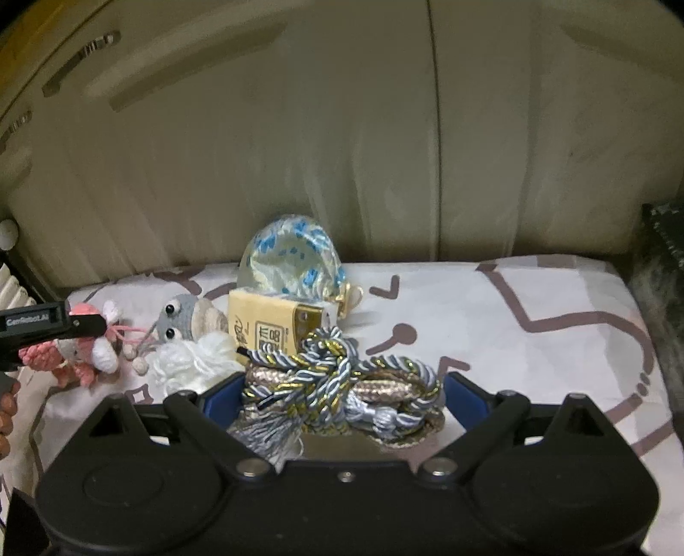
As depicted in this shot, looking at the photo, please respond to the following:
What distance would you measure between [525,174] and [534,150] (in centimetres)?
2.1

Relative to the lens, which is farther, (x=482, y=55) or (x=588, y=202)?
(x=588, y=202)

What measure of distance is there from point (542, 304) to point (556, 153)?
116 mm

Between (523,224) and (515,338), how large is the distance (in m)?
0.098

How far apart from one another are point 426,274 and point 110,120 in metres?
0.305

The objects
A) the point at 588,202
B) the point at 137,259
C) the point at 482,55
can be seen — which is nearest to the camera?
the point at 482,55

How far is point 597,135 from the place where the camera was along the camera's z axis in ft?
0.535

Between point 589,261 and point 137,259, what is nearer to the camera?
point 589,261

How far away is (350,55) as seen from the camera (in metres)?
0.165

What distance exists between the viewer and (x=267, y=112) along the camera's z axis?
0.198m

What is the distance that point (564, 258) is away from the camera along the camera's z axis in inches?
9.25

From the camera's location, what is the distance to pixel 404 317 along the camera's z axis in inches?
9.02

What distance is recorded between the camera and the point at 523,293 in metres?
0.223

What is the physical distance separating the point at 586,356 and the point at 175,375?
0.279 meters

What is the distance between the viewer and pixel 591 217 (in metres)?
0.211

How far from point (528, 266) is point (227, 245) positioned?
27.2 centimetres

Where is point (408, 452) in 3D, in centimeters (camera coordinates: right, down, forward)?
(3.4, 9.1, 14.7)

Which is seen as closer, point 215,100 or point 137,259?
point 215,100

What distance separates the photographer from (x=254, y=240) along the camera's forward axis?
0.796 ft

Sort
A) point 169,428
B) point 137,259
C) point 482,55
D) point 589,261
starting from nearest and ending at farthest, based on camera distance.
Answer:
1. point 169,428
2. point 482,55
3. point 589,261
4. point 137,259

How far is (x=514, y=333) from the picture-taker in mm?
201

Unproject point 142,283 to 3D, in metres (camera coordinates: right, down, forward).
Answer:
(-0.229, 0.003, 0.317)

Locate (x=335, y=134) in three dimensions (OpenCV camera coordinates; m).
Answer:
(-0.005, -0.100, 0.206)
